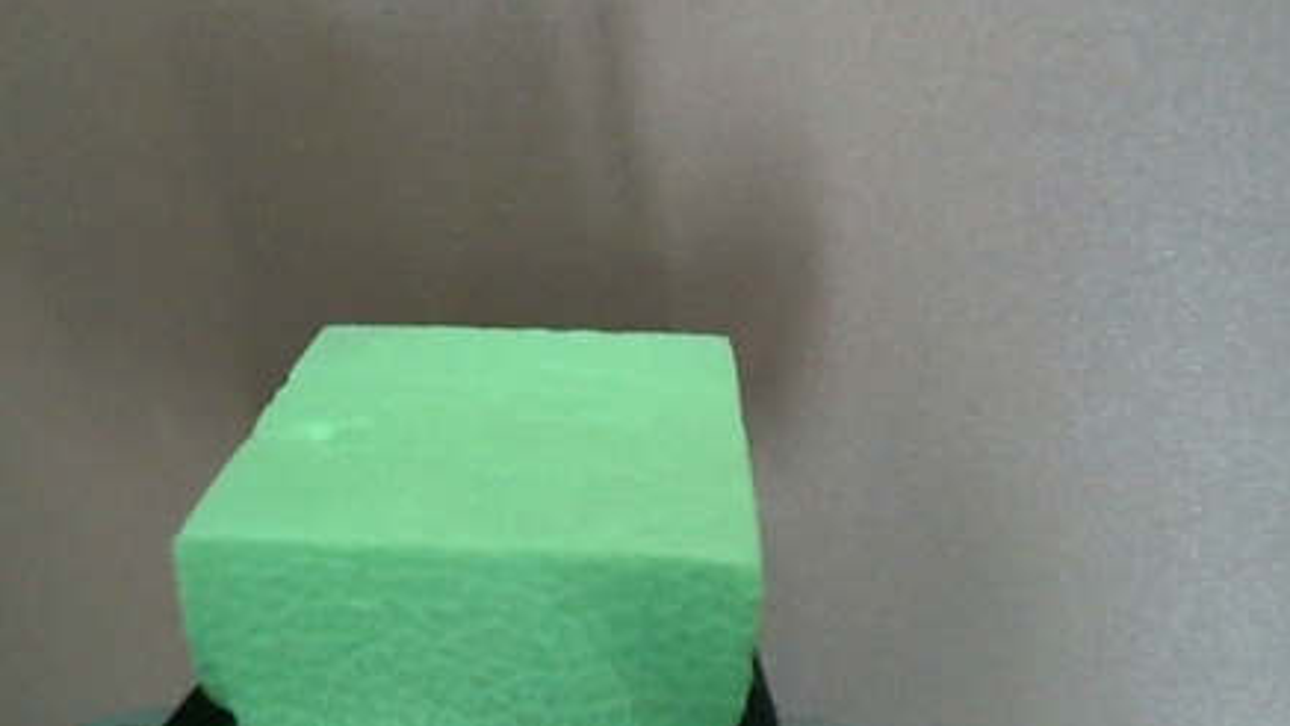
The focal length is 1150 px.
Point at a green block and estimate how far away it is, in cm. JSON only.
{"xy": [467, 574], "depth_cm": 11.4}
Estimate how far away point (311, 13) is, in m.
0.19
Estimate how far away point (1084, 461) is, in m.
0.18
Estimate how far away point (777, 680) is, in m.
0.20
